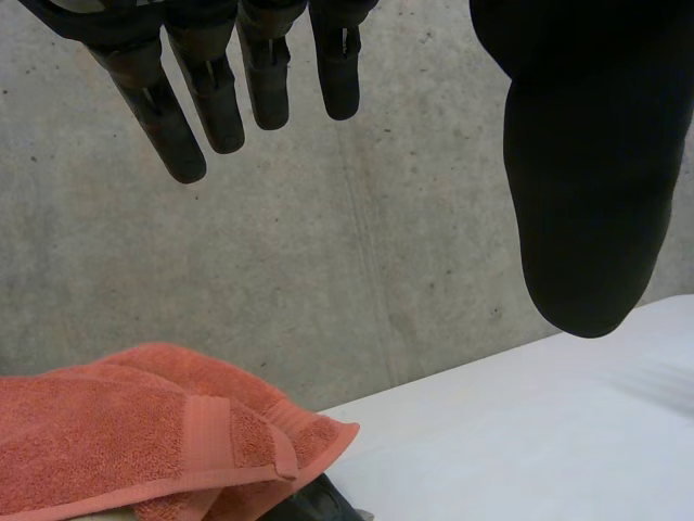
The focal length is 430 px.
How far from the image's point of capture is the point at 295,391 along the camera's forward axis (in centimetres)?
68.6

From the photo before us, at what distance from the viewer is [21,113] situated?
579 millimetres

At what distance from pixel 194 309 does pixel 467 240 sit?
18.60 inches

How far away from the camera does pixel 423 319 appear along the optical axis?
2.427 ft

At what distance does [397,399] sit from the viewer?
671 mm

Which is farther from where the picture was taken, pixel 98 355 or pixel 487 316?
pixel 487 316

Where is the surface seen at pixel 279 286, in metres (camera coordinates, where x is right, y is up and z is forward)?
(-0.109, -0.035, 0.675)

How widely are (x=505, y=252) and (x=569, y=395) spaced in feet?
0.969

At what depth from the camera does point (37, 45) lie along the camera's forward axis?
0.581 meters

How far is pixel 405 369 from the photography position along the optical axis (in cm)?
73.4

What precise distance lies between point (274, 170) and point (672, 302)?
0.810 metres

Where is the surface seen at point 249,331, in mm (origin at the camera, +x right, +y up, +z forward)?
(-153, -105, 666)

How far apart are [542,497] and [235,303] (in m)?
0.471

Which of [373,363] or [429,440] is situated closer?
[429,440]

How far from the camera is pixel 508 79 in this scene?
30.17 inches

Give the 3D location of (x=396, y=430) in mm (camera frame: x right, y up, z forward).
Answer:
(64, -222, 567)

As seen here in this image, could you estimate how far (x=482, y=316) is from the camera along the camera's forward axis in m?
0.768

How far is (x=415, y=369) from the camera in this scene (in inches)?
29.09

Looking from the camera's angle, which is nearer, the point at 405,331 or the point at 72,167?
the point at 72,167

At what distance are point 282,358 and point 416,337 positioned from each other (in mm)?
232

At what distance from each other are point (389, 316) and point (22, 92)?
62.7 centimetres
